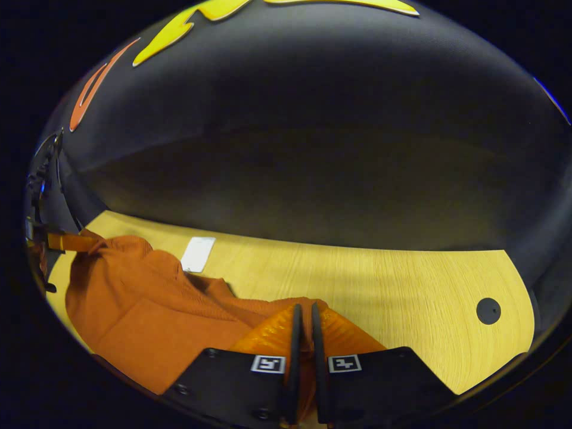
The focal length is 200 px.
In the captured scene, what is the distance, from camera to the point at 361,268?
22.4 centimetres

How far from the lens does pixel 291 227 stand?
0.27 meters

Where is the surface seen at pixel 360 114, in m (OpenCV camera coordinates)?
(0.062, -0.101, 0.136)

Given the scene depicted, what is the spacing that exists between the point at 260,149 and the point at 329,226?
0.14 m

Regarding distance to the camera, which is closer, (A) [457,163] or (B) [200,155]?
(A) [457,163]

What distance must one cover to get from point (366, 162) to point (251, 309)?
214 millimetres

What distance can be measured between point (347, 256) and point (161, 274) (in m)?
0.27

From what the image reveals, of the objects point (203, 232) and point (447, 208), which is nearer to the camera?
point (447, 208)

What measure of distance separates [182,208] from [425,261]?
40.0cm

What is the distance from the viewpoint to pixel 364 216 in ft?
0.74

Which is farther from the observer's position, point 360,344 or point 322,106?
point 322,106

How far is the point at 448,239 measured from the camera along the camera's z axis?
8.27 inches

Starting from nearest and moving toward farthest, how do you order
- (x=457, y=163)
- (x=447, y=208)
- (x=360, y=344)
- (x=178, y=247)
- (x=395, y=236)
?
(x=360, y=344), (x=457, y=163), (x=447, y=208), (x=395, y=236), (x=178, y=247)

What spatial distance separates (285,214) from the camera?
0.26 m

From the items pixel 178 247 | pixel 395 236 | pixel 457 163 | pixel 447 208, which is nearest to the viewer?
pixel 457 163

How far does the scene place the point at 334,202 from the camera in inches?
8.73

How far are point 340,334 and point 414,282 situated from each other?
0.547 ft

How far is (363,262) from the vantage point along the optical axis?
0.762 ft

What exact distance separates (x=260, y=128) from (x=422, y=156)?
16.7 cm

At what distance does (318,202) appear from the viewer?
22.6 cm

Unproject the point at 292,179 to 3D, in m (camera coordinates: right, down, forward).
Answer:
(0.007, -0.045, 0.211)

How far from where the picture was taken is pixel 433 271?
0.19 metres

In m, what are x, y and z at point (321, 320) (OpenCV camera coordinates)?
(0.021, 0.076, 0.102)
